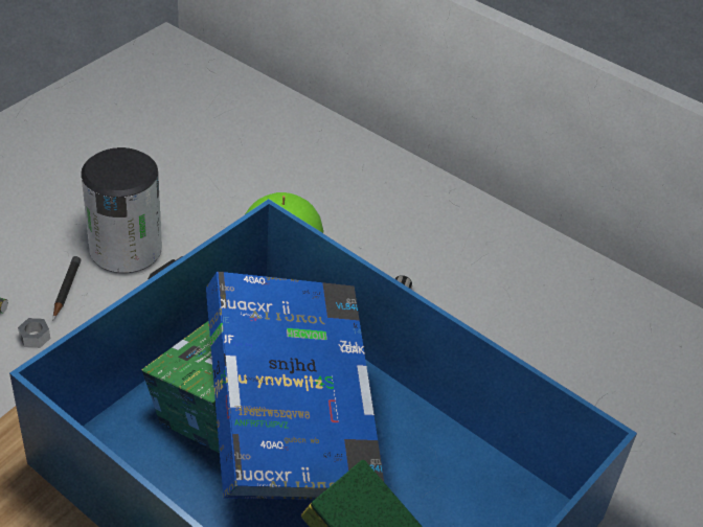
how far is it the spot at (585,504) to the book @ (288,386)
I need it in mm.

251mm

Farther one, the book @ (288,386) or the pencil @ (66,285)?

The pencil

Guess how far the spot at (428,439) is from the lens. I need it in mm.

1047mm

Is distance camera to the spot at (125,507) smaller than 590mm?

No

